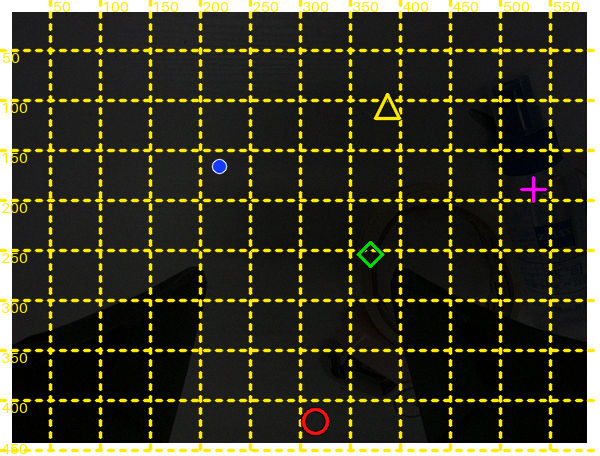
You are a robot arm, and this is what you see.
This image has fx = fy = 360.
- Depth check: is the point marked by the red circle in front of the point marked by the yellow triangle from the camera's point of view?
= No
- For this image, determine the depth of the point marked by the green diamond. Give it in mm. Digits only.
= 170
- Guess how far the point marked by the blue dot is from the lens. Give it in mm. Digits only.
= 173
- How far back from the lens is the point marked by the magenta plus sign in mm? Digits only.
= 150
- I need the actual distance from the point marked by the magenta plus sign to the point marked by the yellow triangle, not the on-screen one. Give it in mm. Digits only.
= 73
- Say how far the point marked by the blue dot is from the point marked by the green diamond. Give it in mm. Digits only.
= 84
